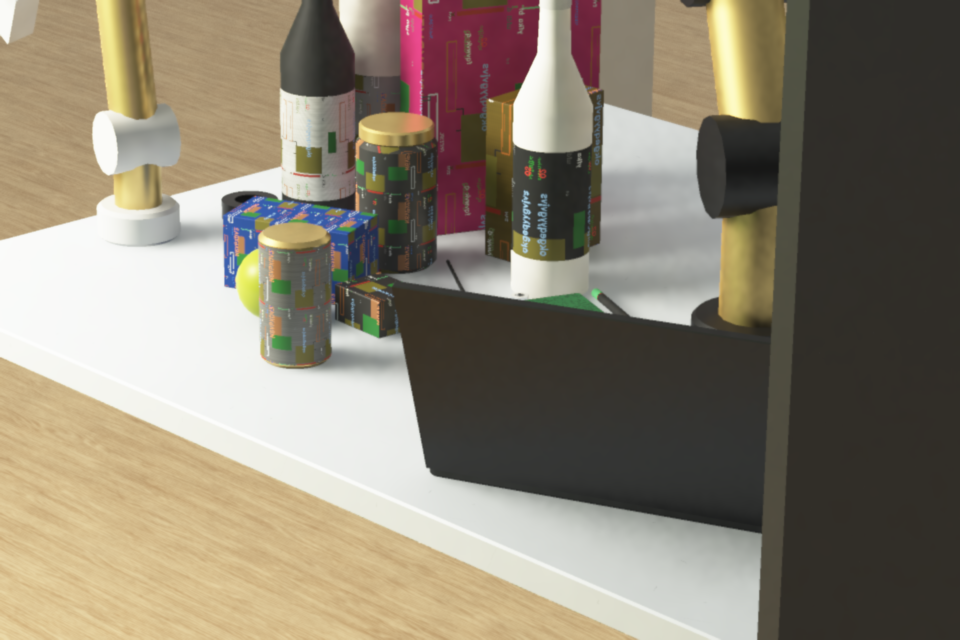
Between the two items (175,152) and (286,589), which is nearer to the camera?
(175,152)

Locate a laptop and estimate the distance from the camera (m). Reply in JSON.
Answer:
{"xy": [588, 404], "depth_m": 2.475}

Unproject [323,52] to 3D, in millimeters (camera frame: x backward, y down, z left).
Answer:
(-3119, -269, 158)

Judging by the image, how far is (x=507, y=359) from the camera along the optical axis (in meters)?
2.477

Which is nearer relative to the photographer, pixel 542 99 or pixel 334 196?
pixel 542 99

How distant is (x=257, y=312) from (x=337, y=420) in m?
0.247

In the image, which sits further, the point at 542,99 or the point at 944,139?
the point at 542,99

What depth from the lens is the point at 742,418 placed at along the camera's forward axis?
2.421m

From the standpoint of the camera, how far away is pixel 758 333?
2.832 metres

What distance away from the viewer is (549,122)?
2.951m

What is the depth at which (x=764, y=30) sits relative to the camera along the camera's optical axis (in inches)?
110.86

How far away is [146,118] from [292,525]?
5.246ft

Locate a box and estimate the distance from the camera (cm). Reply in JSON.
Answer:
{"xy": [368, 305], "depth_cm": 290.8}

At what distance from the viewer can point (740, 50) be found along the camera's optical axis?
110.78 inches

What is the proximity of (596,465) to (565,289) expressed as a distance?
1.693 ft

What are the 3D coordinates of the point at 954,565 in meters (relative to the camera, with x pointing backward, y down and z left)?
(-2.394, 0.190, -0.367)

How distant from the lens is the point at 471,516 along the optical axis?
2523mm

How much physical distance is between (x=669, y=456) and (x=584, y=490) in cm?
9.6

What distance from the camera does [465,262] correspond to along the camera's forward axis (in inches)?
122.64
